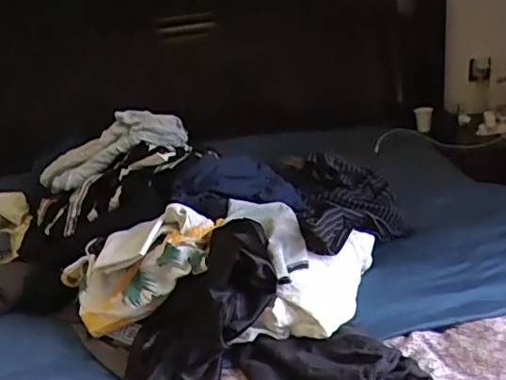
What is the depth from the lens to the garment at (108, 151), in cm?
107.7
